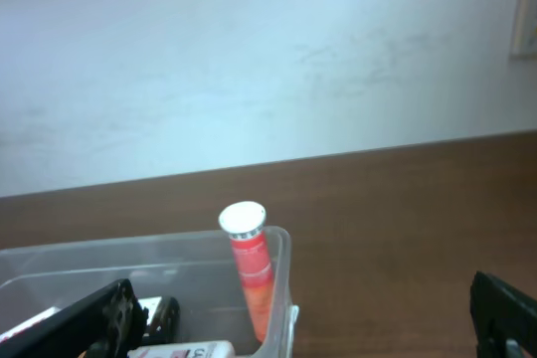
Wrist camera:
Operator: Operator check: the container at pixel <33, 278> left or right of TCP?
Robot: left
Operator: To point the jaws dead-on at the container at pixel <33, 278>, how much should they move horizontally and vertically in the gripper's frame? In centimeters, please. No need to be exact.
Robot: left 28 centimeters, then down 17 centimeters
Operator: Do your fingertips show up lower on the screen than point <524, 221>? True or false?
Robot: true
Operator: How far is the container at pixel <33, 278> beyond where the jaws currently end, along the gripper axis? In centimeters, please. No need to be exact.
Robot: about 19 centimeters
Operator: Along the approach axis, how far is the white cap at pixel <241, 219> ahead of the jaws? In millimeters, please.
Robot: about 133 millimeters
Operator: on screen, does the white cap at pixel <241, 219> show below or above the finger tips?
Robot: above
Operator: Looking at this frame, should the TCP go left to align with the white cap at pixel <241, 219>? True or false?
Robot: true
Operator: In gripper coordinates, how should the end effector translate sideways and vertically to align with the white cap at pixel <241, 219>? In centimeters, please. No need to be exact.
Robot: left 4 centimeters, then down 6 centimeters
